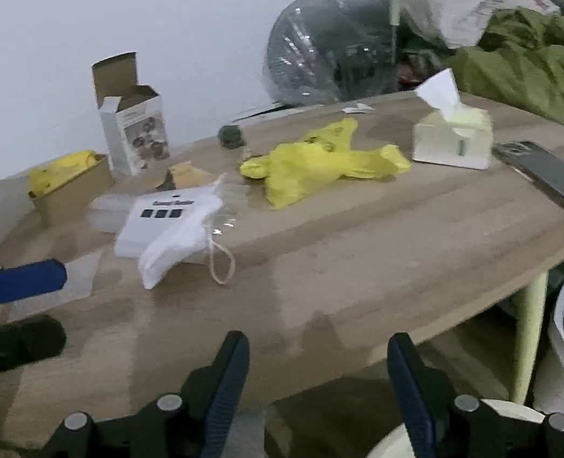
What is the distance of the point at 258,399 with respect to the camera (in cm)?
16.9

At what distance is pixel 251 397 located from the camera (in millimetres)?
170

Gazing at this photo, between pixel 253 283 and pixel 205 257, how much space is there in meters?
0.07

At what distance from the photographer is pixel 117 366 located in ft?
0.66

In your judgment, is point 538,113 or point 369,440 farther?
point 369,440

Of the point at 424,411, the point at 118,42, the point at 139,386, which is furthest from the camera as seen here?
the point at 118,42

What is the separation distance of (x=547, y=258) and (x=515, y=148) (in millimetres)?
206

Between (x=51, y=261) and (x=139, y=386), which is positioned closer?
(x=51, y=261)

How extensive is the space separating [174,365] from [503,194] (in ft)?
1.07

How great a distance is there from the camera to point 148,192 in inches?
18.35

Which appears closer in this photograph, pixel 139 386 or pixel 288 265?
pixel 139 386

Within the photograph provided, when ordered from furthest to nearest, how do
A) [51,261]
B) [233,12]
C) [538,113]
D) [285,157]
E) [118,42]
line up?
[233,12] > [118,42] > [538,113] > [285,157] > [51,261]

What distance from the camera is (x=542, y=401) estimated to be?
0.55m

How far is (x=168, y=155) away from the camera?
588mm

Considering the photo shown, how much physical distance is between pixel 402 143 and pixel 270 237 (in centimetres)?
25.2

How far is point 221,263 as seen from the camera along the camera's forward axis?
28.1cm

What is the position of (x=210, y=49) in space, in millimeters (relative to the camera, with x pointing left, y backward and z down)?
(203, -792, -486)

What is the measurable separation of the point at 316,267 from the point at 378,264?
0.05 m

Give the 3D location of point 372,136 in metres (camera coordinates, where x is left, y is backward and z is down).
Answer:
(-0.134, -0.473, -0.142)

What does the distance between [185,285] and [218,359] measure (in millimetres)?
177

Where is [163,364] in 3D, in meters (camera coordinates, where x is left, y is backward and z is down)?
(0.081, -0.199, 0.089)

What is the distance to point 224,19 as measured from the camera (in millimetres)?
763

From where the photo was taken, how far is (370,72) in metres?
0.76
